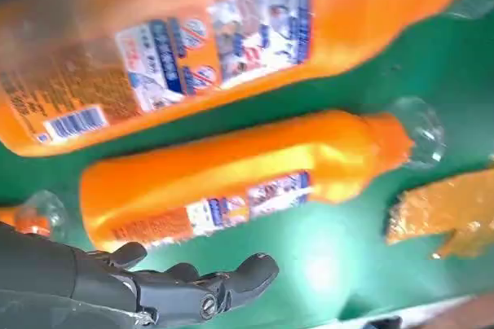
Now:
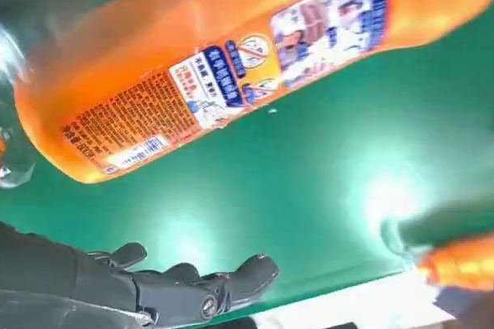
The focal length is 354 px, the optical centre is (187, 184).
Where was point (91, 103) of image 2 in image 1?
[138, 221]
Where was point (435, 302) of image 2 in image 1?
out of view
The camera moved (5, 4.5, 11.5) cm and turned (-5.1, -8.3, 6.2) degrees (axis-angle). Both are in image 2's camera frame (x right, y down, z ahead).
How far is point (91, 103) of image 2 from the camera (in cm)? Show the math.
Same point in image 1: (138, 221)
Lens distortion: small
Without the rotation = (138, 221) rotated by (5.1, 8.3, -6.2) degrees = (192, 191)
Disparity in x = 192 - 91 = 101 px
Pixels from centre = 192 - 187 = 5 px
Depth = (focal length * move right - pixels from centre * move ahead) / disparity = (354 * 5 - 5 * 11.5) / 101 = (1770 - 57.5) / 101 = 1712.5 / 101 = 17.0 cm
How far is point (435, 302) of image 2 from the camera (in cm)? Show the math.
Same point in image 1: out of view, so can't triangulate
Estimated depth ≈ 76.4 cm
